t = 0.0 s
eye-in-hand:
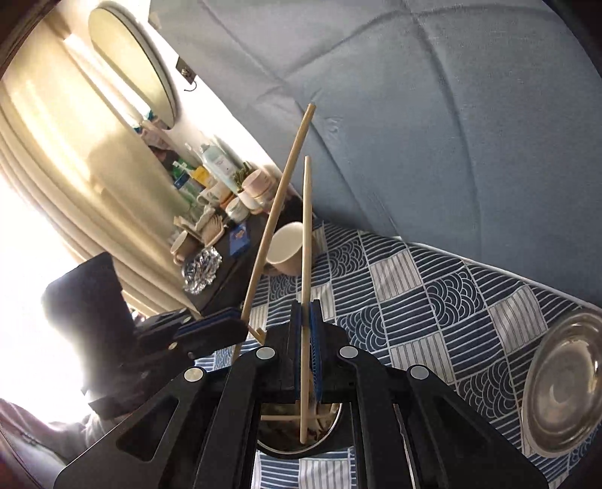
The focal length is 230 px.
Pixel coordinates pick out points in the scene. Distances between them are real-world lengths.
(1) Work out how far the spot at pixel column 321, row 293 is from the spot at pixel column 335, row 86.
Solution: 32.6 centimeters
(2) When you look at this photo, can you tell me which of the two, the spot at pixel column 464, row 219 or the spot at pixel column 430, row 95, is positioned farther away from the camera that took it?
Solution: The spot at pixel column 464, row 219
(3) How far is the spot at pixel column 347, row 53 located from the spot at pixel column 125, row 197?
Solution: 100.1 centimeters
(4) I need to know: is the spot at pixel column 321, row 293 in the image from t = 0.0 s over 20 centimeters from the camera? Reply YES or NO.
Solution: YES
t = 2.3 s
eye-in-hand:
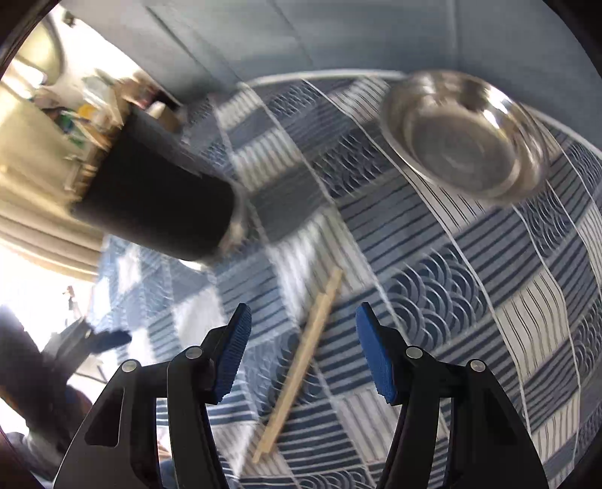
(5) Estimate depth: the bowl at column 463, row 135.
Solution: 17.3 centimeters
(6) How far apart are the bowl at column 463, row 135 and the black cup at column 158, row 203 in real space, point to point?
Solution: 29.0 centimeters
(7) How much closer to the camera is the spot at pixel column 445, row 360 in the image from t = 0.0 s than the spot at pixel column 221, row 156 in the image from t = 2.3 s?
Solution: 7.1 centimeters
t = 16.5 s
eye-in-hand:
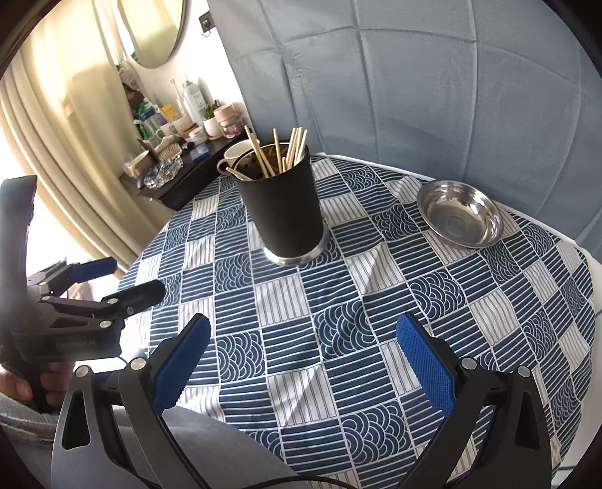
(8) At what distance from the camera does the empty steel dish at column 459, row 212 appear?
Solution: 35.7 centimeters
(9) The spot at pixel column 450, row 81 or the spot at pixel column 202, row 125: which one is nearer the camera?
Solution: The spot at pixel column 450, row 81
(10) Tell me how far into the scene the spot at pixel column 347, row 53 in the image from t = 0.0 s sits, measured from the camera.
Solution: 14.9 centimeters
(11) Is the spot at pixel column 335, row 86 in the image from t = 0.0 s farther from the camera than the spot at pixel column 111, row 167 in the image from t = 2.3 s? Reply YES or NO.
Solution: YES
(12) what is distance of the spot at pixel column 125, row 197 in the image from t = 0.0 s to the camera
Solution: 76.4 centimeters
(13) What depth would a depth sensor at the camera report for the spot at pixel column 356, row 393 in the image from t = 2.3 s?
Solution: 15.4 centimeters
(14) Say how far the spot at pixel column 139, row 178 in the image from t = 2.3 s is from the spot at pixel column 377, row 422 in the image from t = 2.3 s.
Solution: 25.8 centimeters
